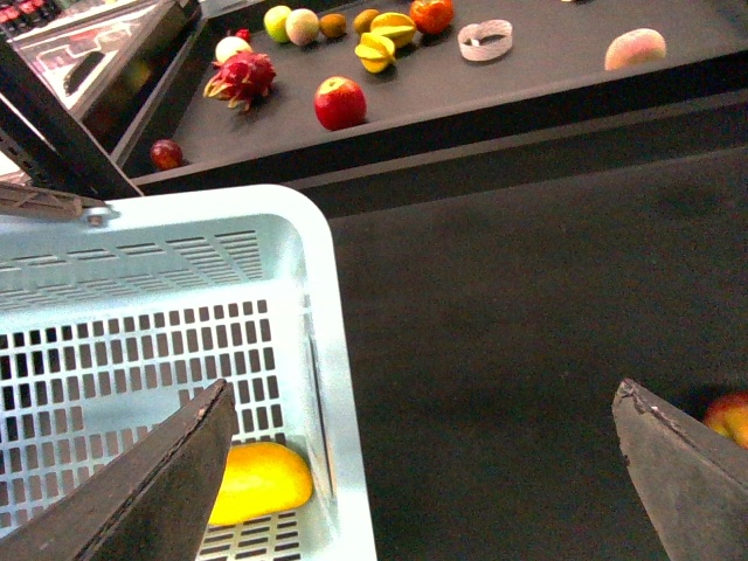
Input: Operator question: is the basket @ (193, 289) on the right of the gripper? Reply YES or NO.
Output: NO
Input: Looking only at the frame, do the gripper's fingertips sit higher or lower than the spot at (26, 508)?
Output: higher
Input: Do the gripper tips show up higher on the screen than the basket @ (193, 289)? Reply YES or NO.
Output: NO
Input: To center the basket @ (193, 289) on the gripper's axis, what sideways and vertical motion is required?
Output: left by 17.7 cm and down by 14.8 cm
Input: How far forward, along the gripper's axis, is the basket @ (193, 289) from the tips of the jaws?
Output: ~29.4 cm
